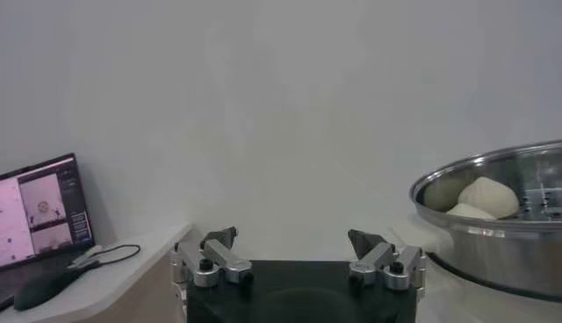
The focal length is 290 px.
(1) between the point at (428, 147) and the point at (8, 125) which is further from camera
Solution: point at (8, 125)
(2) What is the depth value of the point at (140, 94), in mm?
Solution: 745
(3) Find the depth of the point at (258, 90). In mm, please.
Solution: 712
(4) Give the depth of the point at (212, 53) relative to the camera. In mm, please.
Solution: 717
(5) Report the point-to-point distance between the point at (450, 95) and the point at (8, 125). In mm, please.
Solution: 1155
(6) Give an estimate of the distance between the point at (212, 53) and the point at (140, 94). In mm, please.
Solution: 217
